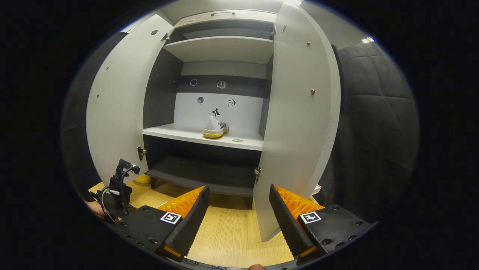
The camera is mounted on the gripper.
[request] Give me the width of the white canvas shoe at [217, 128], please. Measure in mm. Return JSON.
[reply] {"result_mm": 69}
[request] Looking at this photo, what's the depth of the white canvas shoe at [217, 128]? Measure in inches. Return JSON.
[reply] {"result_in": 14.8}
